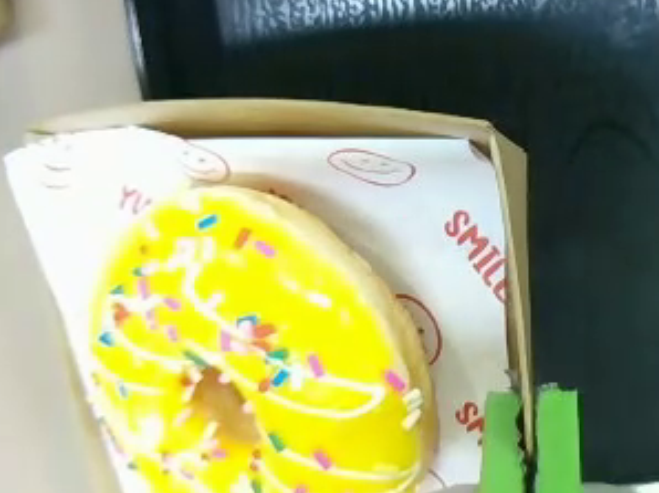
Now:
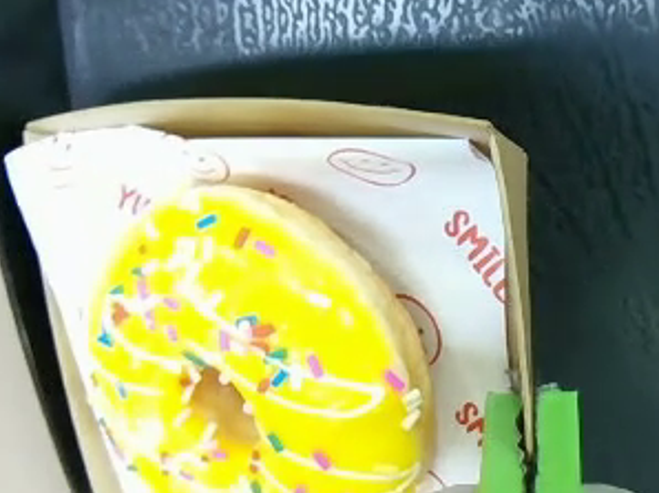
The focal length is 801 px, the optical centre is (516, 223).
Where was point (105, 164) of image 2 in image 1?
moved
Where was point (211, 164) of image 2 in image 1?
moved
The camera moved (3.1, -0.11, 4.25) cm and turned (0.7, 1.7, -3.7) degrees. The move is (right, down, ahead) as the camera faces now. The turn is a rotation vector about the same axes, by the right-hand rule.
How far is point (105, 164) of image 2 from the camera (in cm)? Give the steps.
In image 1: it moved, so can't triangulate
Depth by eye ≈ 16.0 cm
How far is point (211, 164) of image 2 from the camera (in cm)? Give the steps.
In image 1: it moved, so can't triangulate
Depth by eye ≈ 15.5 cm
